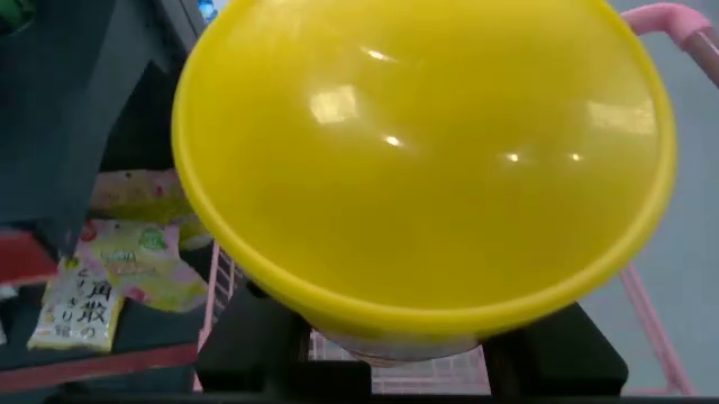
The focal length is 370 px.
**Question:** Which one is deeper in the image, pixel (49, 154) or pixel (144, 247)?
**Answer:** pixel (144, 247)

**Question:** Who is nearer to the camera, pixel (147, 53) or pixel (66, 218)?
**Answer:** That's pixel (66, 218).

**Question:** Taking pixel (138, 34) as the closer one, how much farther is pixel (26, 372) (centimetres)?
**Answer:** My estimate is 21cm.

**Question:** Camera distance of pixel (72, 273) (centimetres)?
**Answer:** Maybe 63cm.

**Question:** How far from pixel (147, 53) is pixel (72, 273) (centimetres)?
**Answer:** approx 45cm

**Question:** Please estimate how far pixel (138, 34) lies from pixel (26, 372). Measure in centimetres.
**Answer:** Just about 57cm.

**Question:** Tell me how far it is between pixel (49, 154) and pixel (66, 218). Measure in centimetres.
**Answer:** approx 5cm

